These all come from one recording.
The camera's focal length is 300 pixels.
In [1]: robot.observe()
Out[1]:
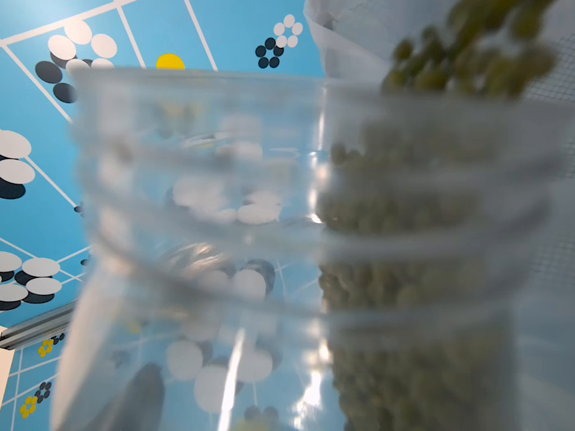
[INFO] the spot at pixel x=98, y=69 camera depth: 31.2 centimeters.
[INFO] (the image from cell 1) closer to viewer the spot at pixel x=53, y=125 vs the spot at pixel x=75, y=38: The spot at pixel x=75, y=38.
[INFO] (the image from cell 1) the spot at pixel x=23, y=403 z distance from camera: 57.4 centimeters.
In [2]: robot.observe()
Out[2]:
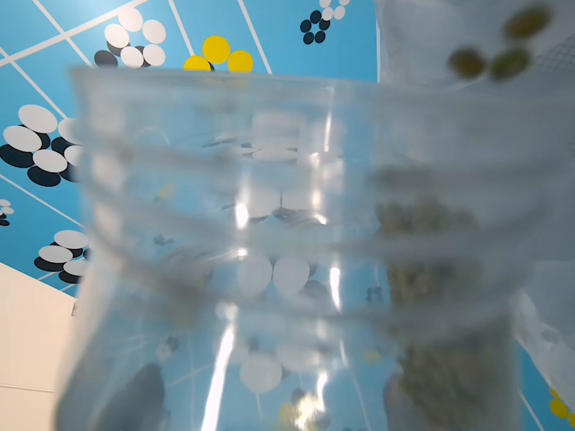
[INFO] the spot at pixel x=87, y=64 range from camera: 33.2 centimeters.
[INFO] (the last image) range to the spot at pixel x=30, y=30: 29.5 centimeters.
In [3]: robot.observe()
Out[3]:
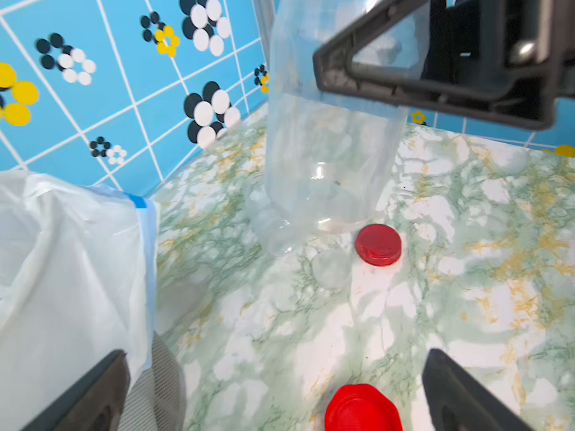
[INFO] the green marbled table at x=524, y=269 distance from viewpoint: 40.8 centimeters.
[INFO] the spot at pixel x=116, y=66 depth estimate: 52.8 centimeters.
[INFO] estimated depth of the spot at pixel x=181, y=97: 65.8 centimeters.
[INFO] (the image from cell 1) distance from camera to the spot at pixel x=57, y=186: 43.0 centimeters.
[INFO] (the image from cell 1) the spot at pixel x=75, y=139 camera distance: 33.3 centimeters.
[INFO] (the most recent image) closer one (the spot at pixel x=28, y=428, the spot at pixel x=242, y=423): The spot at pixel x=28, y=428.
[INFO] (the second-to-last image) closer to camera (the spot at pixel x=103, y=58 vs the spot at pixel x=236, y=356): The spot at pixel x=236, y=356.
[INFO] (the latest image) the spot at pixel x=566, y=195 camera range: 46.9 centimeters.
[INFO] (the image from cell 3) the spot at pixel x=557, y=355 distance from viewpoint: 34.5 centimeters.
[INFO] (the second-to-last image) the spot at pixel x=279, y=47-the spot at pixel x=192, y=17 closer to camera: The spot at pixel x=192, y=17.
